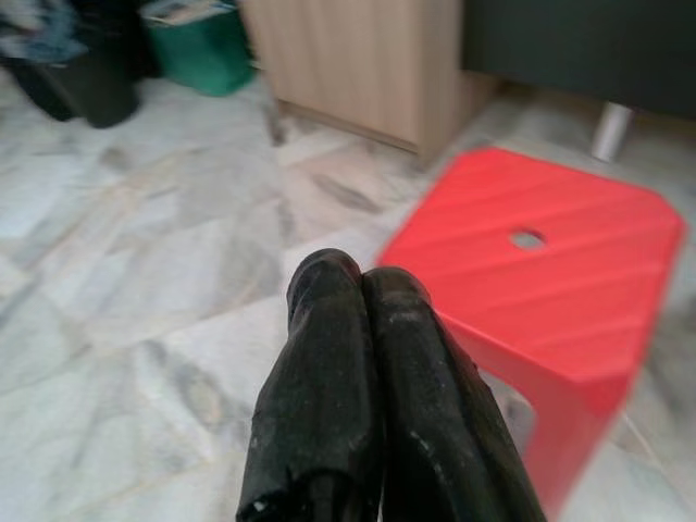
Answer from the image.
**Depth estimate for the stool at pixel (555, 283), please.**
0.434m

**What is the distance between the camera and the spot at pixel (462, 356)?**
0.069m

**From the camera's viewpoint, is the spot at pixel (539, 307) closer in than the spot at pixel (608, 79)? Reply YES or NO.**
YES

**How far does the spot at pixel (413, 63) lie from the point of view of this shot?**
0.981m

**Of the spot at pixel (613, 488) and the spot at pixel (181, 402), which has the smaller depth?**
the spot at pixel (613, 488)

**What's the z-distance of the spot at pixel (50, 474) from the camera?**
0.870m

